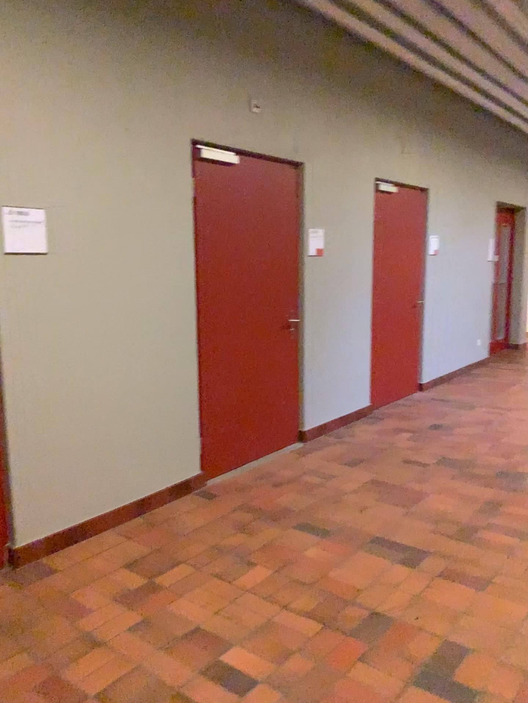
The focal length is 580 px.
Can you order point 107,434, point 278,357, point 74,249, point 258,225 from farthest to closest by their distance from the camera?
point 278,357, point 258,225, point 107,434, point 74,249

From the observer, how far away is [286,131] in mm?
4277

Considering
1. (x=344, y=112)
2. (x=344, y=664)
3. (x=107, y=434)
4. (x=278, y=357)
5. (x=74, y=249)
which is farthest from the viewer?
(x=344, y=112)

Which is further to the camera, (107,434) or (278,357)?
(278,357)

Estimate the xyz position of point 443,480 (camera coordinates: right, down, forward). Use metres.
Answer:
(1.17, 0.89, 3.81)

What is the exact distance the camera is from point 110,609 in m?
2.44

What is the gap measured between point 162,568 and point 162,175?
2.13 m

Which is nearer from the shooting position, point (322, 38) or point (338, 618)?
point (338, 618)

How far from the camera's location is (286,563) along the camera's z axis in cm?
281

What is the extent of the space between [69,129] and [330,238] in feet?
8.23

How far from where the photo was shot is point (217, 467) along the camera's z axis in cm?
399

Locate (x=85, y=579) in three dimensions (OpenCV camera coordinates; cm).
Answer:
(-81, 108, 267)

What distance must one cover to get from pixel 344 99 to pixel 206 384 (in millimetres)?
2701

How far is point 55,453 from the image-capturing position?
295 centimetres

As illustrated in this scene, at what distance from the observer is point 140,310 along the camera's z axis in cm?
334

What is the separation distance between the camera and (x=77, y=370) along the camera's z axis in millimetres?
3023

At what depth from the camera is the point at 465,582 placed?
261 cm

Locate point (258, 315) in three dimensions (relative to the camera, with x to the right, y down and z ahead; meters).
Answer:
(-0.03, -0.21, 4.28)

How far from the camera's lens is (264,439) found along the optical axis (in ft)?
14.5

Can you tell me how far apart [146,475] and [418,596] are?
5.54 ft

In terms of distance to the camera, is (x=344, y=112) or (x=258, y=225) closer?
(x=258, y=225)

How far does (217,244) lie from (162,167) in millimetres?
660

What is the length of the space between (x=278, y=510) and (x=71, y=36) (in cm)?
274
